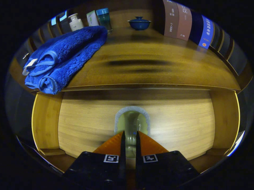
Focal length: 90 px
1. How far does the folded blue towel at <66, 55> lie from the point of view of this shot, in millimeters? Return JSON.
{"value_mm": 82}
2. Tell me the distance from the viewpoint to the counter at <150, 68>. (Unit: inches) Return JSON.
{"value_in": 4}
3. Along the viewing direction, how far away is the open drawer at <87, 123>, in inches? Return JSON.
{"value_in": 8}
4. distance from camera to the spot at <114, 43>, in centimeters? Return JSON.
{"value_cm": 14}
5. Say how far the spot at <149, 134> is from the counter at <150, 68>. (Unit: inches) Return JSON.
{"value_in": 6}
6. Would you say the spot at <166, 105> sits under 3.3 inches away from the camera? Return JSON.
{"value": false}
